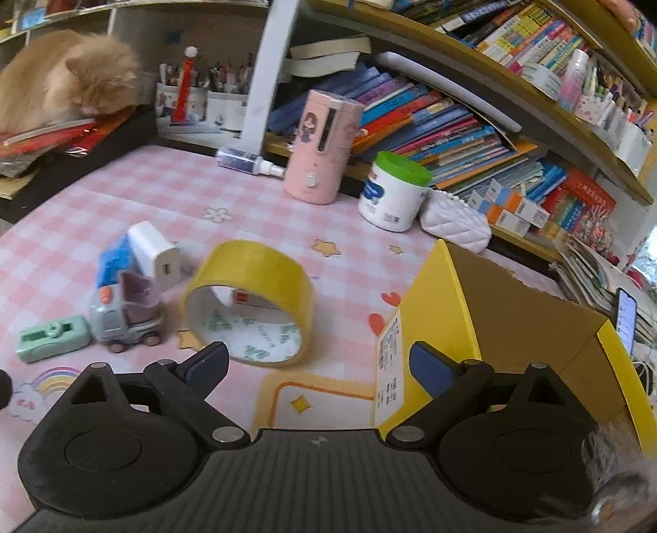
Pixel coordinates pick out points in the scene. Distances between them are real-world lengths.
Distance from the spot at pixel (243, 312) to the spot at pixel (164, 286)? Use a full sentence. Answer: Going straight from the spot at pixel (164, 286) to the spot at pixel (243, 312) covers 7.6 cm.
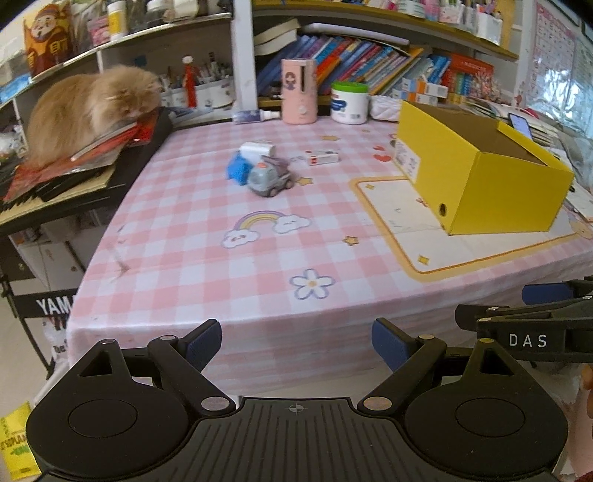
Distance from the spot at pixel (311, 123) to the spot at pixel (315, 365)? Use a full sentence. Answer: Going straight from the spot at pixel (315, 365) to the spot at pixel (311, 123) covers 54.7 cm.
